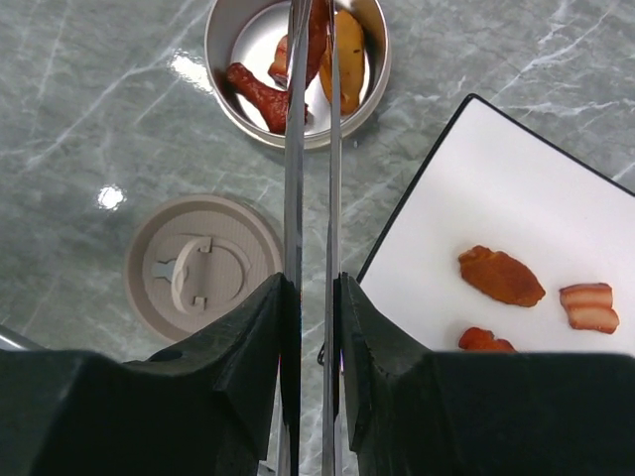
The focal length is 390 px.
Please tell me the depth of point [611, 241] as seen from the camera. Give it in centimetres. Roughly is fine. Point [611, 241] sits about 28 cm away.
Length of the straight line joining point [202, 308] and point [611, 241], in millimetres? About 300 mm apart.
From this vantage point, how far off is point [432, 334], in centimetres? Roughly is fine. It's roughly 29 cm from the lens.
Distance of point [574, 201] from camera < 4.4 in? No
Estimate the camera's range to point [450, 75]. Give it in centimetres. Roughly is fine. The camera is 28 cm from point [450, 75].
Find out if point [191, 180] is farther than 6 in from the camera Yes
